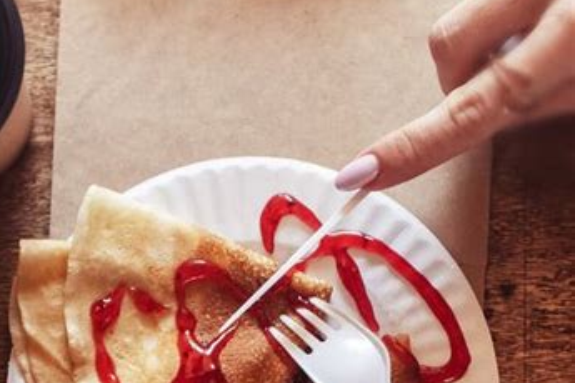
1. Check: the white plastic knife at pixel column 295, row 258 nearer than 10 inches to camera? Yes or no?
No.
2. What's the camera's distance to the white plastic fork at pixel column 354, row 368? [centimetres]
69.9
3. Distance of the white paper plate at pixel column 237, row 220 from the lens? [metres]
0.728
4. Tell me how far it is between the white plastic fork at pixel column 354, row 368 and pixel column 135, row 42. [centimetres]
16.7
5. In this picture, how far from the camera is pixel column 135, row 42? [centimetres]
74.2
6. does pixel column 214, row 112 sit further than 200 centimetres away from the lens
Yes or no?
No.
